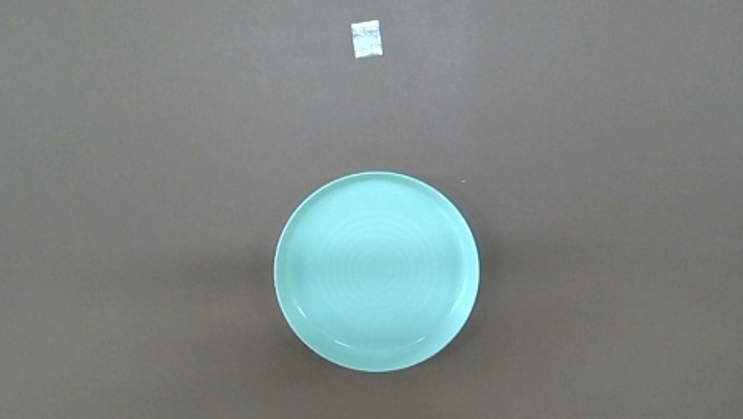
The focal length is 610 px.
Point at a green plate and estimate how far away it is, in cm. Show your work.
Position in the image: (376, 262)
Endpoints: (275, 272), (478, 272)
Size in the image = 478 - 275 = 203 px
Actual size ≈ 18.4 cm
Depth = focal length · actual size / size in the image = 610 · 18.4 / 203 = 55.3 cm
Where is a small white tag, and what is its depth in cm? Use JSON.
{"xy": [367, 38], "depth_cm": 52.6}
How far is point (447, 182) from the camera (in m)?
0.548
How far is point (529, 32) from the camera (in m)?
0.525
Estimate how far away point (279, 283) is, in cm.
54.9
